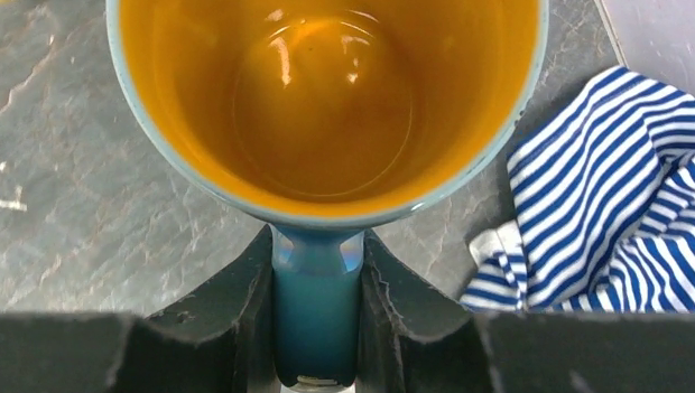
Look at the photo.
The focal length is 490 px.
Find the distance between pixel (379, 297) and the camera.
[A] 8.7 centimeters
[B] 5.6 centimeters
A
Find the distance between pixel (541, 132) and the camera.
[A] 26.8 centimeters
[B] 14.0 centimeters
A
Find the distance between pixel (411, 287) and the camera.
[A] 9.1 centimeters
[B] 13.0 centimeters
A
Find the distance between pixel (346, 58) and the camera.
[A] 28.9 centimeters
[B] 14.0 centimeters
B
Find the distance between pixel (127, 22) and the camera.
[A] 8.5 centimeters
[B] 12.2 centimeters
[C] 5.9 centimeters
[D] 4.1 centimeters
A
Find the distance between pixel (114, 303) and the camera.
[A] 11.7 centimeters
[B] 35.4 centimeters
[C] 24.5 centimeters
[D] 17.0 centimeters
C
